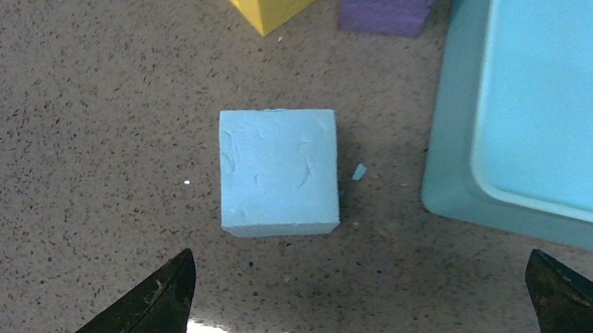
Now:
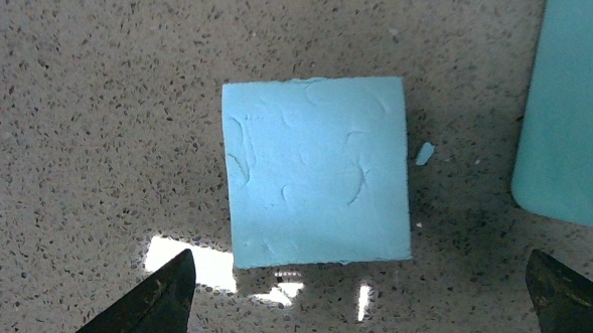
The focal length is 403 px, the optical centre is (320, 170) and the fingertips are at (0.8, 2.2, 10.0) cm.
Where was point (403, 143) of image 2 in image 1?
[334, 149]
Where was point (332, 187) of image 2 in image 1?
[288, 176]
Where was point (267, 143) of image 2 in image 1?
[247, 148]
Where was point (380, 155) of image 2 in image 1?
[319, 156]
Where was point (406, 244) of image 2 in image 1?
[336, 213]
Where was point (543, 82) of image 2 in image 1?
[438, 124]
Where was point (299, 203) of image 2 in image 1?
[267, 186]
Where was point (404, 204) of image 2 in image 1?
[334, 187]
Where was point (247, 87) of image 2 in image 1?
[236, 112]
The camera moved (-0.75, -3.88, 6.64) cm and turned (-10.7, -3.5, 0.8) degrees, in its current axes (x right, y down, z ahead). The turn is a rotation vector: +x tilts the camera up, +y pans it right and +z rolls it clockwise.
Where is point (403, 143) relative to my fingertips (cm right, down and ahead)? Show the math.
Match in image 1: (334, 149)
Lens distortion: small
Corrected for the turn = (334, 149) rotated by (10.7, 3.5, -0.8) degrees = (359, 71)
Parallax in y = 71 − 143 = -72 px
Pixels from centre = 71 − 170 = -99 px
Depth = (focal length × move down − pixels from centre × move ahead) ÷ parallax = (403 × (-3.88) − (-99) × 6.64) ÷ (-72) = (-1563.64 − (-657.36)) ÷ (-72) = -906.28 ÷ (-72) = 12.6 cm
Right of the camera = (x − centre x) × depth ÷ focal length = (403 − 320) × 12.6 ÷ 403 = 2.6 cm
Down from the camera = (y − centre y) × depth ÷ focal length = (143 − 170) × 12.6 ÷ 403 = -0.8 cm
From the fingertips = (right, down, depth) − fingertips = (2.6, -0.8, 12.6) − (0.8, 2.2, 10.0) = (1.8, -3.0, 2.6) cm
Is that point where the fingertips would close? no
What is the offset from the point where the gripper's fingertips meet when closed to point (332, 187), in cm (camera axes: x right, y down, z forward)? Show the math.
Match in image 1: (288, 176)
Lens distortion: small
Corrected for the turn = (288, 176) rotated by (10.7, 3.5, -0.8) degrees = (312, 100)
Parallax in y = 100 − 187 = -87 px
Pixels from centre = 100 − 170 = -70 px
Depth = (focal length × move down − pixels from centre × move ahead) ÷ parallax = (403 × (-3.88) − (-70) × 6.64) ÷ (-87) = (-1563.64 − (-464.8)) ÷ (-87) = -1098.84 ÷ (-87) = 12.6 cm
Right of the camera = (x − centre x) × depth ÷ focal length = (332 − 320) × 12.6 ÷ 403 = 0.4 cm
Down from the camera = (y − centre y) × depth ÷ focal length = (187 − 170) × 12.6 ÷ 403 = 0.5 cm
From the fingertips = (right, down, depth) − fingertips = (0.4, 0.5, 12.6) − (0.8, 2.2, 10.0) = (-0.4, -1.7, 2.6) cm
Is that point where the fingertips would close? no
